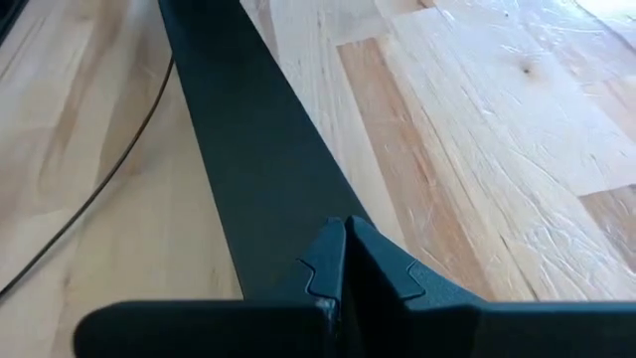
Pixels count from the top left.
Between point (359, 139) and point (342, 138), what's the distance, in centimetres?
0.9cm

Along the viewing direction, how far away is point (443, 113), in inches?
6.7in

